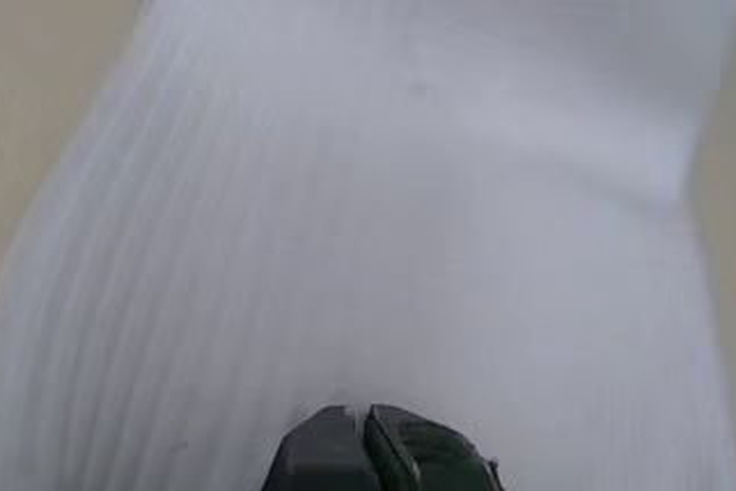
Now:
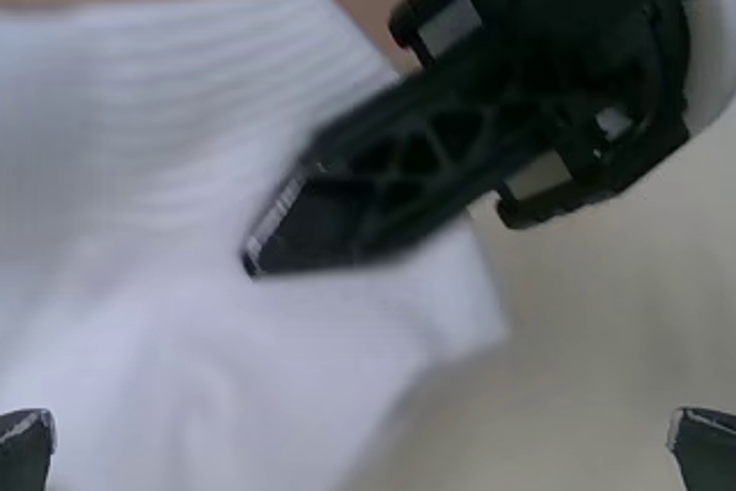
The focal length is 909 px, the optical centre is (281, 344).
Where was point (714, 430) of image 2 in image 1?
on the gripper
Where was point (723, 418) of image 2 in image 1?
on the gripper
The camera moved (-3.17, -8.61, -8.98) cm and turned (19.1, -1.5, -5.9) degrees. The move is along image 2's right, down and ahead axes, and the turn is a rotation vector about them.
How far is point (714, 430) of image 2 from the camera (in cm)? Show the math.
Same point in image 1: it moves with the camera, so can't triangulate
Estimated depth ≈ 9.1 cm
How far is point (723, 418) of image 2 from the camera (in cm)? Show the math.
Same point in image 1: it moves with the camera, so can't triangulate
Estimated depth ≈ 9.1 cm
